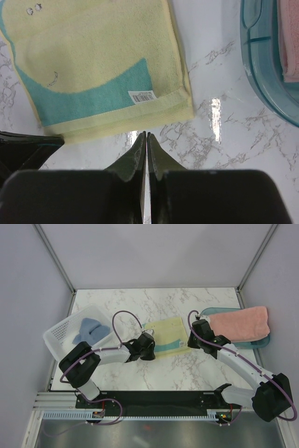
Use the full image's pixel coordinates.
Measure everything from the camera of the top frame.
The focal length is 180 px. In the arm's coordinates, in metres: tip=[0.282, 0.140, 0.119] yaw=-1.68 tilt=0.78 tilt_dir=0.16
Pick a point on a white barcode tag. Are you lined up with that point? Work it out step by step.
White barcode tag: pixel (142, 96)
Spot straight below the gripper: (166, 118)
Gap right in the image: about -0.033 m
Gap up in the image: about 0.030 m
Image right, in the arm's axes = (cos(yaw), sin(yaw)) = (cos(-1.68), sin(-1.68)) = (-0.109, -0.994)
Image up, in the arm's axes = (-sin(yaw), cos(yaw)) = (0.994, -0.109)
Move = gap right * image right + gap up * image up = -0.033 * (-0.109, -0.994) + 0.030 * (0.994, -0.109) = (0.033, 0.030) m
New position = tip + move = (0.282, 0.140) + (0.033, 0.030) = (0.315, 0.170) m
Length of the move = sqrt(0.033^2 + 0.030^2) = 0.045 m
Lined up (within 0.02 m)? 0.045 >= 0.02, so no
